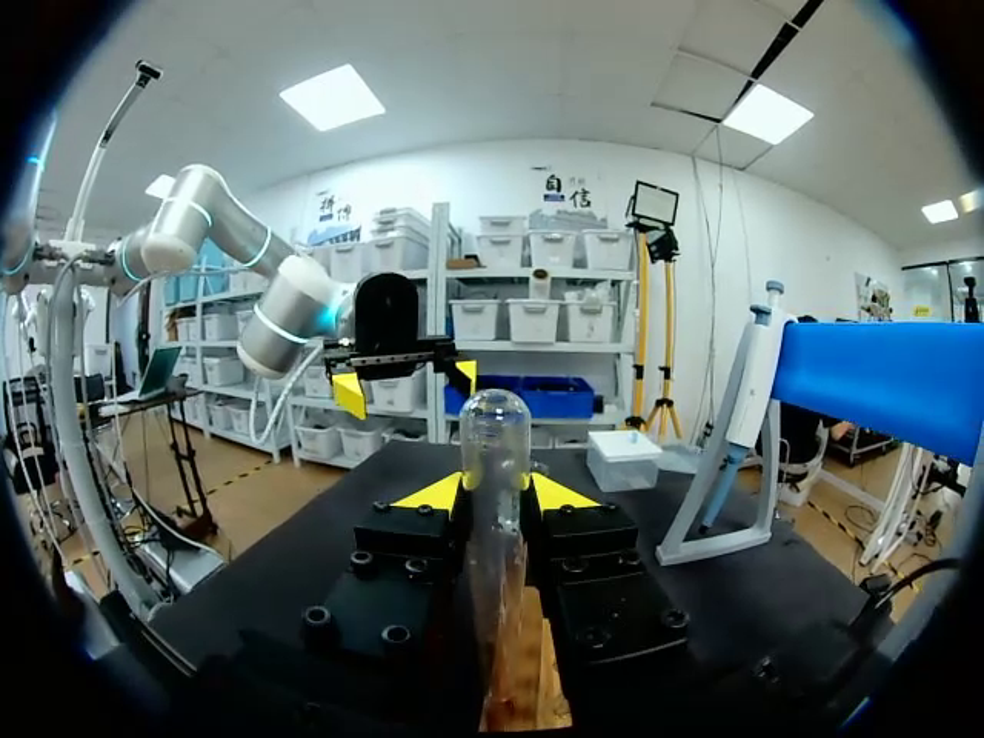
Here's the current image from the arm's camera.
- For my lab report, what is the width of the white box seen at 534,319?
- about 0.26 m
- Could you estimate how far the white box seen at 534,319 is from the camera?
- about 1.72 m
